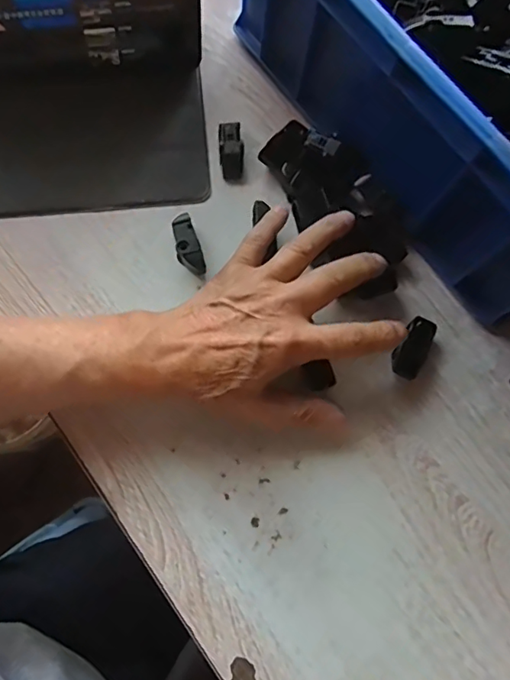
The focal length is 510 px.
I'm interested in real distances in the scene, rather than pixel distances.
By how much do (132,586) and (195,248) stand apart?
12.97 inches

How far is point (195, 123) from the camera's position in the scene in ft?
1.392

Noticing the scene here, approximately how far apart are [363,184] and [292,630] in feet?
1.048

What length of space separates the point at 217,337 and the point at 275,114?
0.712 feet

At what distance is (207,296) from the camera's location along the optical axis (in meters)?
0.345

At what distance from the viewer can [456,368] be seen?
0.390 m

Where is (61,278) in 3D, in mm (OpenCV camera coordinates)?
(-152, -48, 381)

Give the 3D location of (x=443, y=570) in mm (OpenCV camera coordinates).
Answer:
(123, 154, 359)

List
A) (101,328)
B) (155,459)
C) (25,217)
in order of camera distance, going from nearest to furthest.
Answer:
(101,328)
(155,459)
(25,217)

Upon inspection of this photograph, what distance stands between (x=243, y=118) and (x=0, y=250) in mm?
228

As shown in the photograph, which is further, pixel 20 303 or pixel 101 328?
pixel 20 303

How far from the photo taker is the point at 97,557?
490 mm

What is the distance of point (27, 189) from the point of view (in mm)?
397

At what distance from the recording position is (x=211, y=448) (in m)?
0.366

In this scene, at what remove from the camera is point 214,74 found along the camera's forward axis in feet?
1.437

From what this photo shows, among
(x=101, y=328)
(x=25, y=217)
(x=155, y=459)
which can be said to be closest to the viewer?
(x=101, y=328)

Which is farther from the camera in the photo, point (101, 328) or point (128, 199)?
point (128, 199)

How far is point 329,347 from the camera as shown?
0.331 meters

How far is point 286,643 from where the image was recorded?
336 mm

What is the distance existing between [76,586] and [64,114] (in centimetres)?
43.1

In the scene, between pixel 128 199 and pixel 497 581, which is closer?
pixel 497 581

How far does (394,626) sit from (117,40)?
474mm

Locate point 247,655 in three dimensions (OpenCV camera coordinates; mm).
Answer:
(-6, 205, 333)
